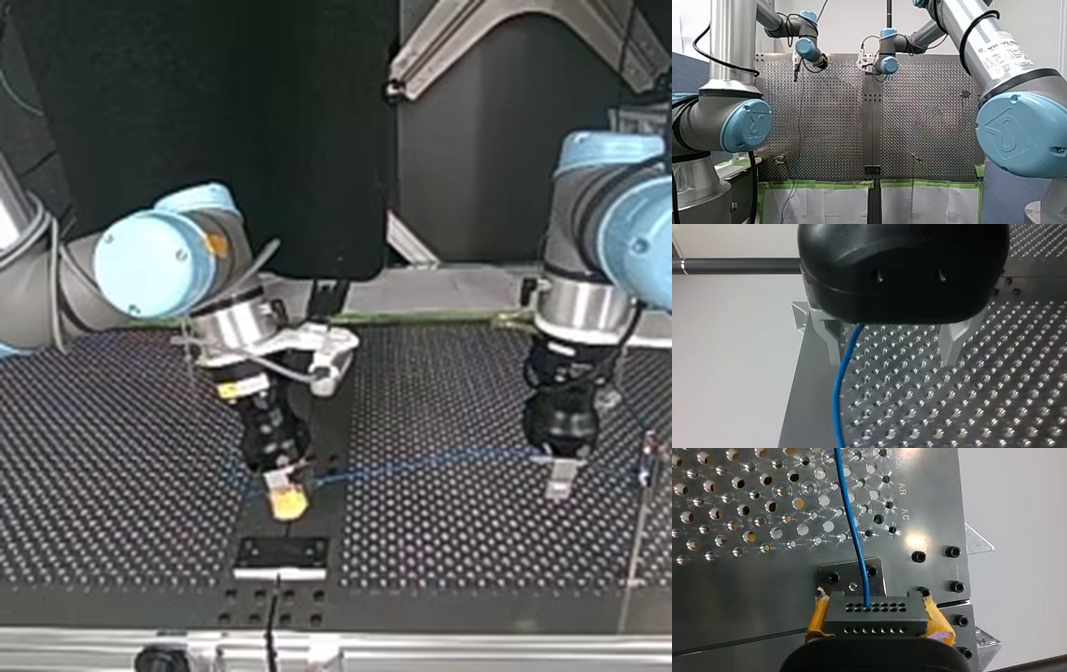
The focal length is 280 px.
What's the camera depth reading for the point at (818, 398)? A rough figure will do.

roughly 27 cm

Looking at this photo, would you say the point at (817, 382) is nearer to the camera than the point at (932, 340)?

yes

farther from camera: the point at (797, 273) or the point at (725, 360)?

the point at (797, 273)

